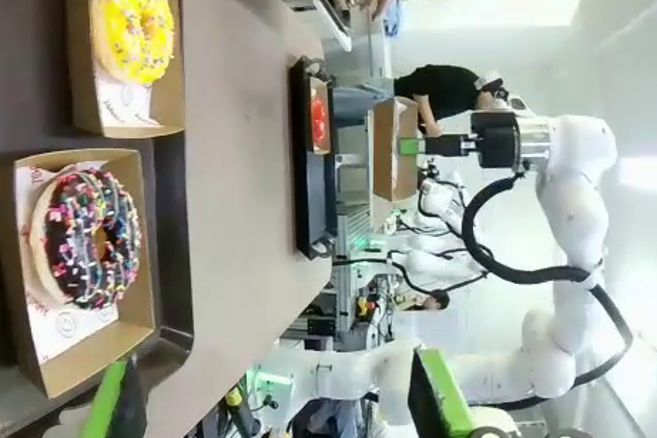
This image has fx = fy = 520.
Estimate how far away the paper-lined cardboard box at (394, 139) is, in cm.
69.5
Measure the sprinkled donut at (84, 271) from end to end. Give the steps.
Real size ≈ 8.9 cm
Edge pixels: (85, 170), (85, 308)
Apparent size = 308 - 170 = 138 px
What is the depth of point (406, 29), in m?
4.550
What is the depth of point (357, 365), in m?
1.133
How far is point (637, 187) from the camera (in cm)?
281.3
